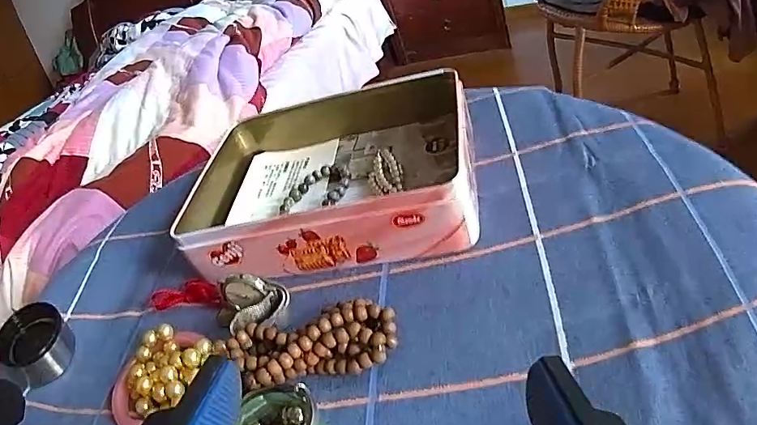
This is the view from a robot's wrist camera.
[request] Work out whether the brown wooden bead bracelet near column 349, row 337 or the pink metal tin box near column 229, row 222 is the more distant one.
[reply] Checking the brown wooden bead bracelet near column 349, row 337 against the pink metal tin box near column 229, row 222, the farther from the camera turns out to be the pink metal tin box.
